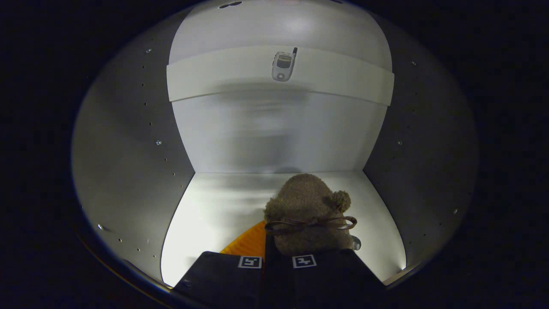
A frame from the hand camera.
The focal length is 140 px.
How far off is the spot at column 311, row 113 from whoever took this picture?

171 mm

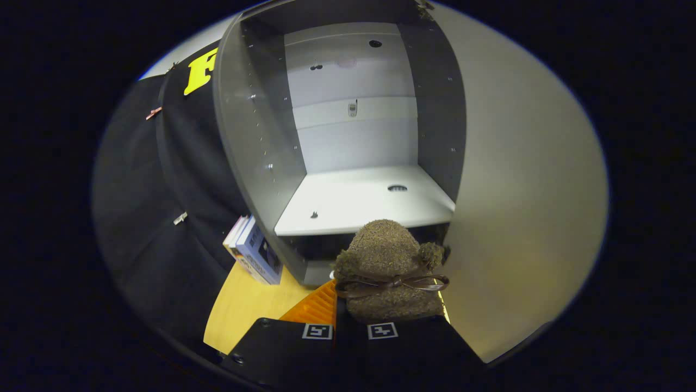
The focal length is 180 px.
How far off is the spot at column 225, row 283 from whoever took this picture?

530 mm

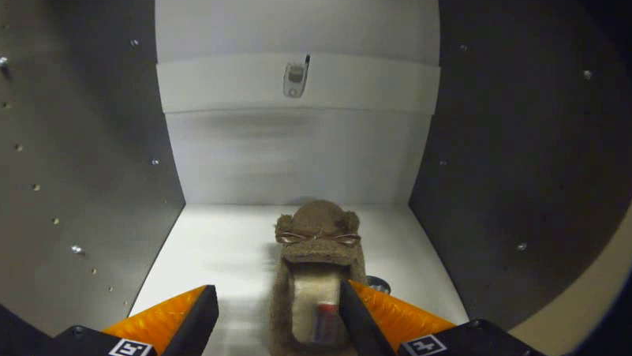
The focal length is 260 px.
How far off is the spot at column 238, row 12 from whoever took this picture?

214 mm

